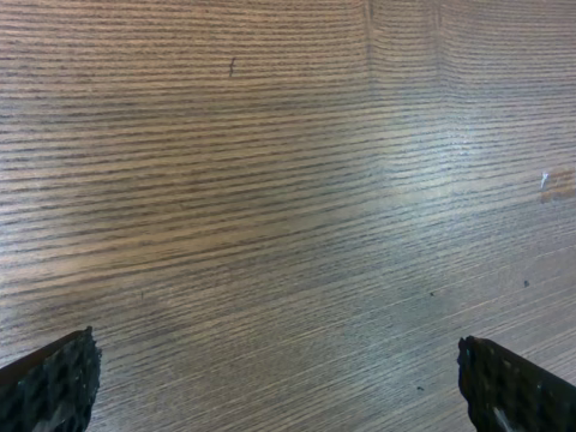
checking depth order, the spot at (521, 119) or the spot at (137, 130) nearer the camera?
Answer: the spot at (137, 130)
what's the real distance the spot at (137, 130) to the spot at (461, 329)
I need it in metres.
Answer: 0.166 m
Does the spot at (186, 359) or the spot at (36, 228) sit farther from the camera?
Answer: the spot at (186, 359)
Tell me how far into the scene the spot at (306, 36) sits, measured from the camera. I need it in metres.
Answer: 0.145 m
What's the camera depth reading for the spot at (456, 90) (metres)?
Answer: 0.176 m
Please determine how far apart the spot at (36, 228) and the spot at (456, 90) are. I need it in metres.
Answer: 0.174 m
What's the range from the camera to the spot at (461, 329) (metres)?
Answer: 0.186 m
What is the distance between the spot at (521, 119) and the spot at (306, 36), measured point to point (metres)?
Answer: 0.122 m
